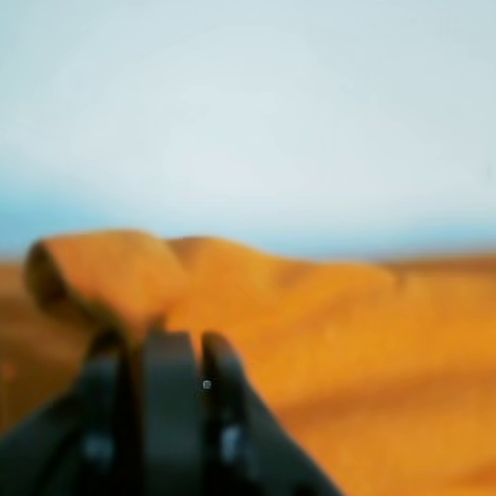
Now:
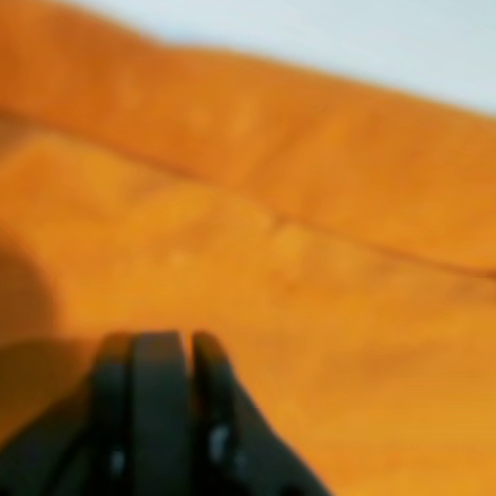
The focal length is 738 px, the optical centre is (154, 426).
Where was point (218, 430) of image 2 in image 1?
on the gripper
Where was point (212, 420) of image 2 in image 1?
on the gripper
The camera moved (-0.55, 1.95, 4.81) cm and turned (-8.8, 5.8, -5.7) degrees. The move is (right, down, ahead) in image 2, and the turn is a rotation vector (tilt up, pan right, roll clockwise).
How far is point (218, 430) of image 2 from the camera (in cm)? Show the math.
Same point in image 1: it moves with the camera, so can't triangulate
Depth by eye ~ 9.8 cm
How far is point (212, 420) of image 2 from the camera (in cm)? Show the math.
Same point in image 1: it moves with the camera, so can't triangulate
Depth by eye ~ 9.9 cm
